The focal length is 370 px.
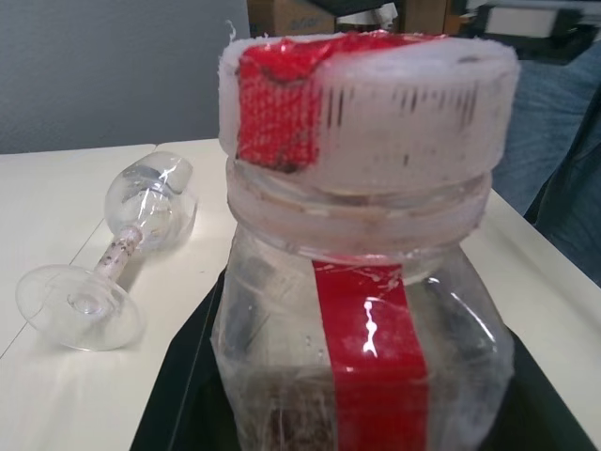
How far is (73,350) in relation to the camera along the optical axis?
23.1 centimetres

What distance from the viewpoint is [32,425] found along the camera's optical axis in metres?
0.197

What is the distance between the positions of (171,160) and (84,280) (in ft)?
0.486

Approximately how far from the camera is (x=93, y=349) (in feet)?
0.748

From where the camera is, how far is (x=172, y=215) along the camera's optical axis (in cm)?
30.7

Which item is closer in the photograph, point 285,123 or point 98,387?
point 285,123

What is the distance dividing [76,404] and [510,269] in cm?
30.5

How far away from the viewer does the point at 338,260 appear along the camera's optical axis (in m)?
0.061

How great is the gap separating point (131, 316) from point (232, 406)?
20.1cm

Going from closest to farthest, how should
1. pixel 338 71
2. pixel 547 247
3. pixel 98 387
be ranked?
pixel 338 71
pixel 98 387
pixel 547 247

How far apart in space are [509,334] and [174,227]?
11.14 inches

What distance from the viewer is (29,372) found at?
0.728 ft

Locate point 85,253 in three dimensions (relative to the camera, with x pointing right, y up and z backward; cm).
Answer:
(-18.6, -2.2, -31.8)

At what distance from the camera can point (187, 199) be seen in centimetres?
33.4

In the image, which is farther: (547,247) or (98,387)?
(547,247)

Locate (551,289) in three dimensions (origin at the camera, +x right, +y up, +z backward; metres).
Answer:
(0.181, -0.044, -0.264)

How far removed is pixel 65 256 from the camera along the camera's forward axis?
0.318 m

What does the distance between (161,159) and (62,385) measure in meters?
0.192

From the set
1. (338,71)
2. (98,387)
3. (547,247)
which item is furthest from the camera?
(547,247)

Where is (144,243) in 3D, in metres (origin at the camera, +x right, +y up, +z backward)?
(-0.124, -0.012, -0.293)

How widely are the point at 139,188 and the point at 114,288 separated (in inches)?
4.08

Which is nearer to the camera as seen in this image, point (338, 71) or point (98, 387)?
point (338, 71)

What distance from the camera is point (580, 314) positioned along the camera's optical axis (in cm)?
24.5
